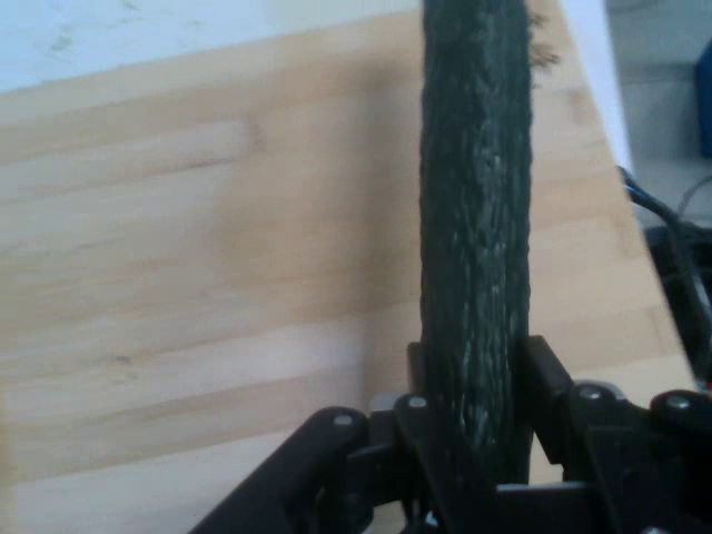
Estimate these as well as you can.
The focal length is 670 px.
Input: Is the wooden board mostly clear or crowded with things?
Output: Mostly clear
Input: At what distance from the camera does the point at x=32, y=517 appear? Round it.
Output: about 31 centimetres
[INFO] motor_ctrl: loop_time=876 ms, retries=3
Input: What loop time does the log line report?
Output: The log line reports a loop time of 876 ms.
Input: distance from the board near x=199, y=279 to the point at x=338, y=224? Round it.
Output: about 8 centimetres
Input: I'm trying to figure out how much farther back the board near x=199, y=279 is than the cucumber near x=475, y=221. Any idea? Round it.
Output: about 16 centimetres
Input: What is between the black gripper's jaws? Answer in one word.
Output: Cucumber
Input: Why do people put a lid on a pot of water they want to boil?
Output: To trap heat so it boils faster
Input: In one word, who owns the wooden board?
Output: Unknown
Input: From the camera's point of view, is the point at x=630, y=98 more than 60 centimetres away?
Output: yes
